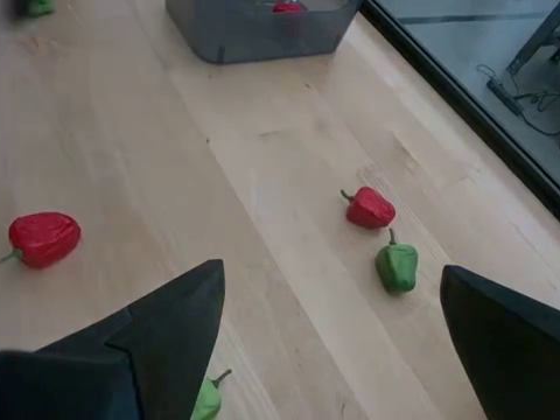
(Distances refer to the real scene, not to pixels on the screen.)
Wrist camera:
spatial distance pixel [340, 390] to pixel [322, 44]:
35.6 centimeters.
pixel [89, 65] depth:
34.6 centimeters.
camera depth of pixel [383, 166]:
35.9 centimeters.
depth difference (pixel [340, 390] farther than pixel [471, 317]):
14.8 centimeters.
